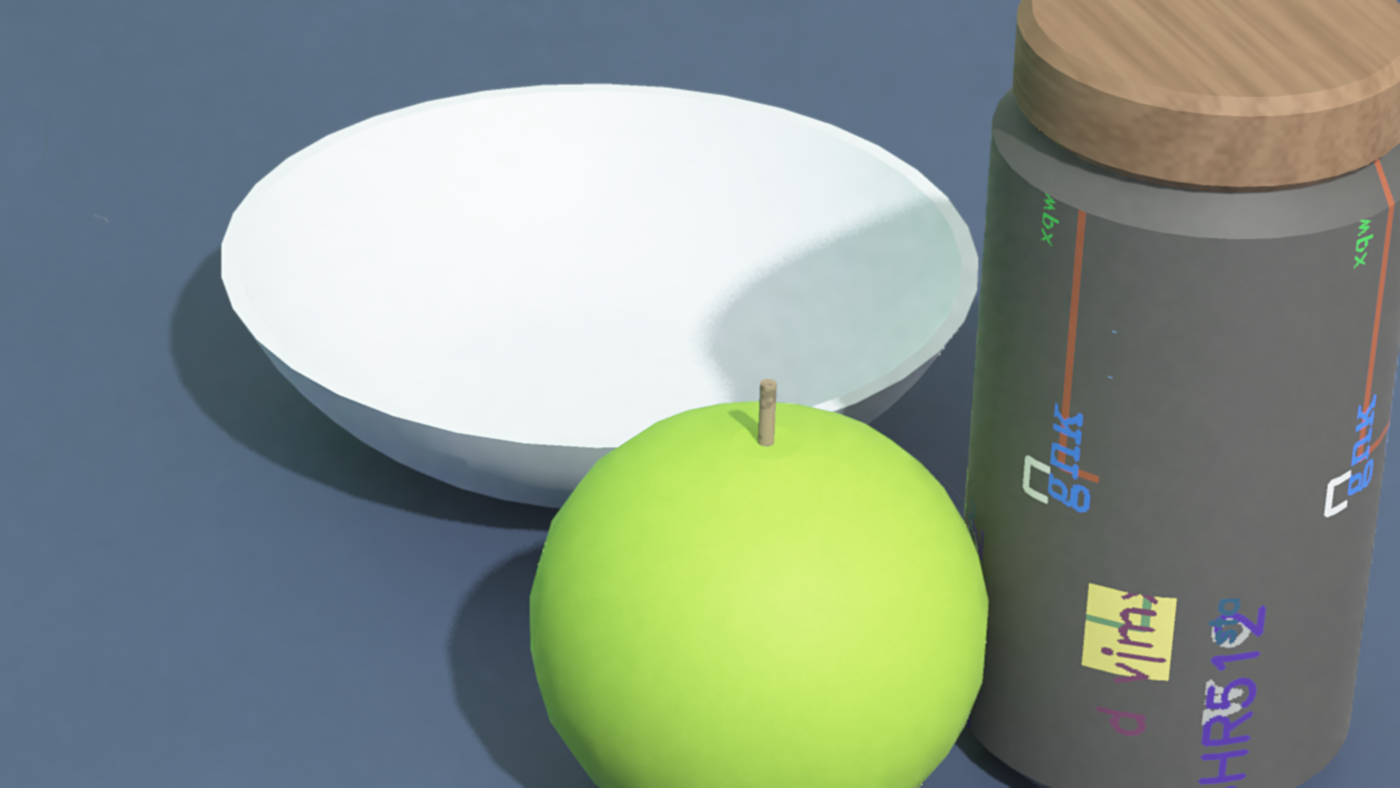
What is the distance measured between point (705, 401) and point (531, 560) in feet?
0.18

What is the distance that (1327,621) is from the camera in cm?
61.2

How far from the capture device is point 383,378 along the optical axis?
72.6 cm

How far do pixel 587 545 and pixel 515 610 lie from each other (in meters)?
0.08

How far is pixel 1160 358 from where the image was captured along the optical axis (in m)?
0.58

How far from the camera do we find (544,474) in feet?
2.18

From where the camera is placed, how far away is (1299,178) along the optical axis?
1.864 ft

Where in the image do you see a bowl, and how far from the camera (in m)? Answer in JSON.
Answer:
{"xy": [589, 274], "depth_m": 0.760}

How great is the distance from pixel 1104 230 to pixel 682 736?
0.10m

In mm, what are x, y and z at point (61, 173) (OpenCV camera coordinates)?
(-127, -44, 804)

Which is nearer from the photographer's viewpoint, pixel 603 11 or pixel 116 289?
pixel 116 289

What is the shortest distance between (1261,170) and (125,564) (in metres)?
0.22

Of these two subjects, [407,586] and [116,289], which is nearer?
[407,586]

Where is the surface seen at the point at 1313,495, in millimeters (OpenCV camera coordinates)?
(90, 15, 595)

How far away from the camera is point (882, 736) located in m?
0.59

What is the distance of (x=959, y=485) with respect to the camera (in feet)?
2.33

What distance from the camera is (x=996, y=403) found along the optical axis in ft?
1.98

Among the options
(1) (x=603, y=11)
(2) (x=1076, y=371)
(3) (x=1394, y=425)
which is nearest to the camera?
(2) (x=1076, y=371)
